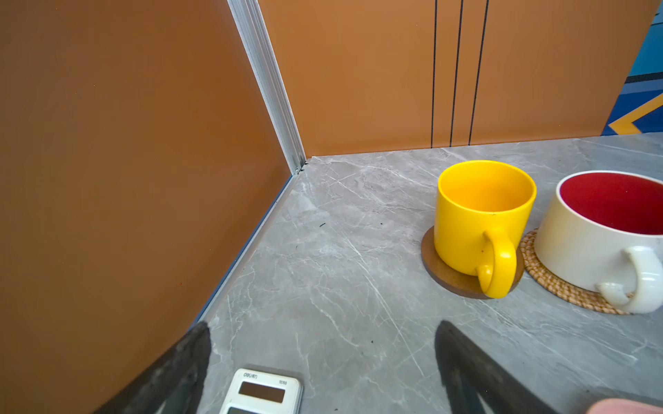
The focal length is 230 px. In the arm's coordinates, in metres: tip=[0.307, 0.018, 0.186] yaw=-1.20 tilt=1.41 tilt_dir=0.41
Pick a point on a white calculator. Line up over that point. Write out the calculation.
White calculator: pixel (262, 392)
Spot straight below the gripper: below the image
Offset right in the image ~ -0.096 m
Offset up in the image ~ 0.037 m
Image right, in the arm's axes = (cos(yaw), sin(yaw)) = (cos(-1.20), sin(-1.20)) = (0.362, -0.932)
Image up, in the arm's axes = (-sin(yaw), cos(yaw)) = (0.932, 0.362)
Move = offset right * image right + offset up * image up = -0.096 * (0.362, -0.932) + 0.037 * (0.932, 0.362) = (0.000, 0.103) m
Goal = tip + move = (0.307, 0.018) + (0.000, 0.103) = (0.307, 0.121) m
Length of the move = sqrt(0.000**2 + 0.103**2) = 0.103 m
Lined up before the move (within 0.02 m)? 0.103 >= 0.02, so no
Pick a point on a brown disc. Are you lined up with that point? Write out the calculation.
Brown disc: pixel (435, 266)
Spot straight below the gripper: below the image
Offset right in the image ~ 0.110 m
Offset up in the image ~ 0.139 m
Image right, in the arm's axes = (cos(yaw), sin(yaw)) = (cos(-1.20), sin(-1.20)) = (0.362, -0.932)
Image up, in the arm's axes = (-sin(yaw), cos(yaw)) = (0.932, 0.362)
Move = offset right * image right + offset up * image up = 0.110 * (0.362, -0.932) + 0.139 * (0.932, 0.362) = (0.169, -0.052) m
Goal = tip + move = (0.307, 0.018) + (0.169, -0.052) = (0.476, -0.034) m
Length of the move = sqrt(0.169**2 + (-0.052)**2) = 0.177 m
Lined up (within 0.02 m)? 0.177 >= 0.02, so no
